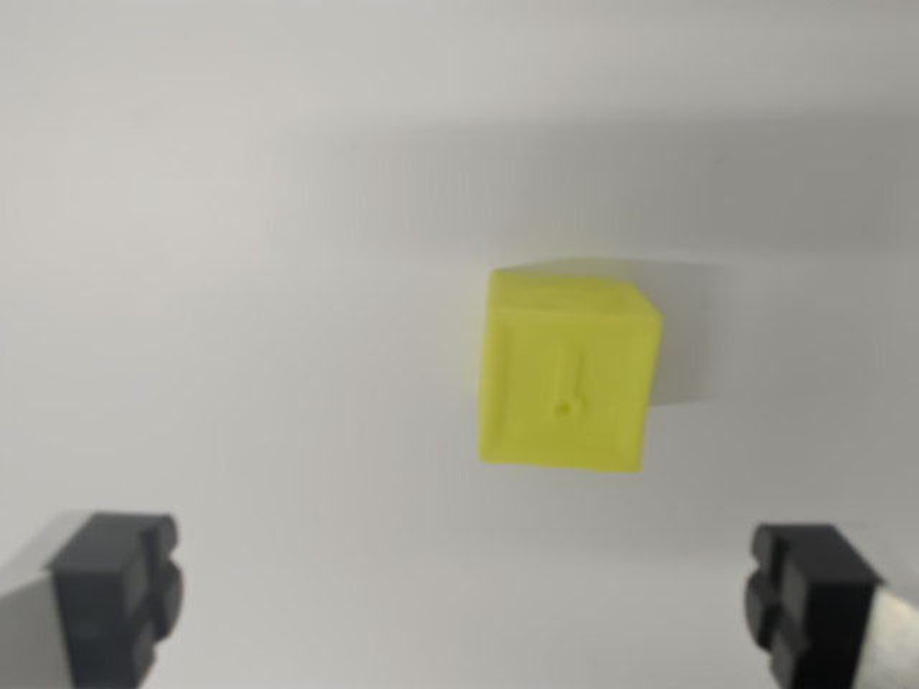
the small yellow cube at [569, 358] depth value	23.3 cm.
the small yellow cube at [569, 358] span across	5.5 cm.
